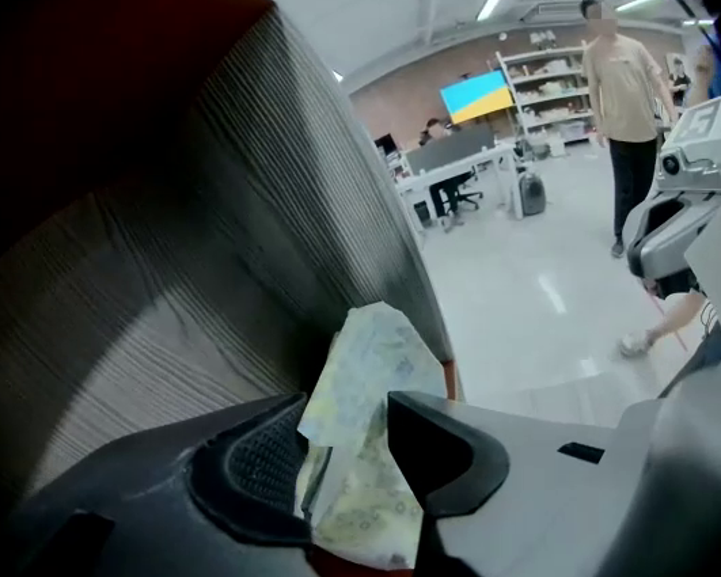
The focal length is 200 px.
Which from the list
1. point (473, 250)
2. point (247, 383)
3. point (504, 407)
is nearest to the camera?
point (247, 383)

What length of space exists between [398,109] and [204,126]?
4.891 m

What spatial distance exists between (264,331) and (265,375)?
1.38 inches

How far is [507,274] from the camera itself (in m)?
1.506

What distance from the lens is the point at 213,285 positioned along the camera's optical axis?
0.124 m

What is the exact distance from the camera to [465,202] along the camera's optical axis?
266.3 centimetres

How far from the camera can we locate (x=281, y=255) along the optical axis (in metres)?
0.129

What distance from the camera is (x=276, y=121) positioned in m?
0.079

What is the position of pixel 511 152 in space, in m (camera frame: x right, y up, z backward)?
(1.374, 1.217, -1.450)

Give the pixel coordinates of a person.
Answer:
[619, 83]

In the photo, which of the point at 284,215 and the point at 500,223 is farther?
the point at 500,223

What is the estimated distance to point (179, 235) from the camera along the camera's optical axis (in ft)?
0.350

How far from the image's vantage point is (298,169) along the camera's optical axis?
95 millimetres

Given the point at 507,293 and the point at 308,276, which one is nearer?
the point at 308,276

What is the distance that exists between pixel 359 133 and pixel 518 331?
4.960 ft

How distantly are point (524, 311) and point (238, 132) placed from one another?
1654mm

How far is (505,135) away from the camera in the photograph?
3.141m

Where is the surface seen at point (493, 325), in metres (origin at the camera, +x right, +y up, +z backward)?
(0.910, -0.244, -1.273)
